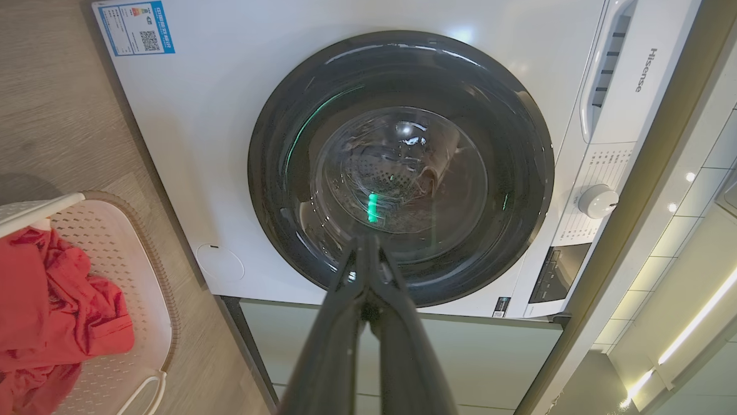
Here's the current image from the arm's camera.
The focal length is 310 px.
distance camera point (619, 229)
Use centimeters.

50.3

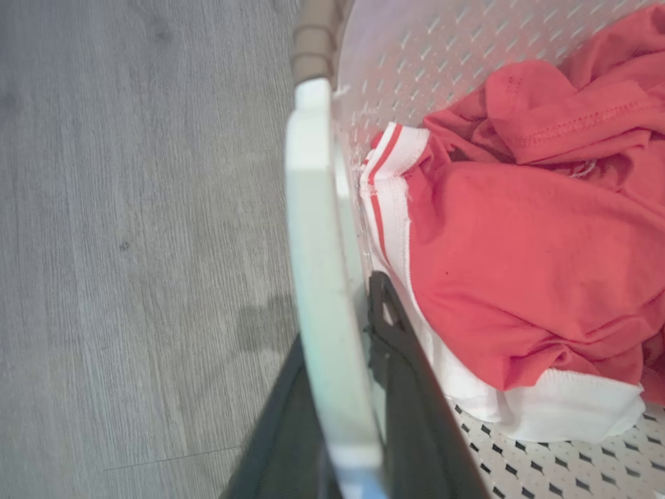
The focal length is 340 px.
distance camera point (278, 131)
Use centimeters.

39.7

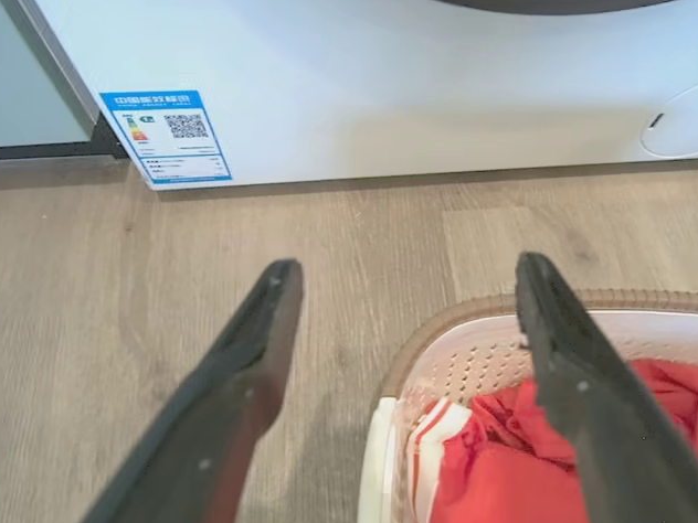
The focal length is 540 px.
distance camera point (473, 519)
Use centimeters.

33.2

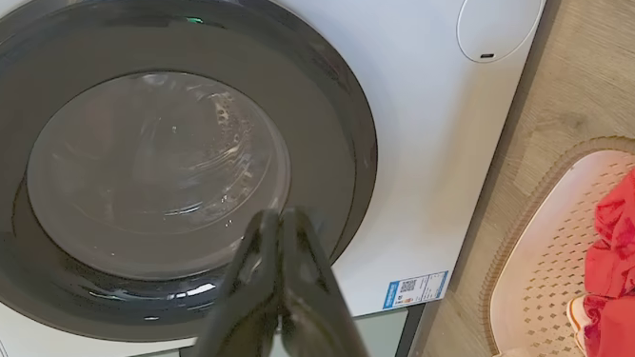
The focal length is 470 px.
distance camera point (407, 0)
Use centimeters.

50.6

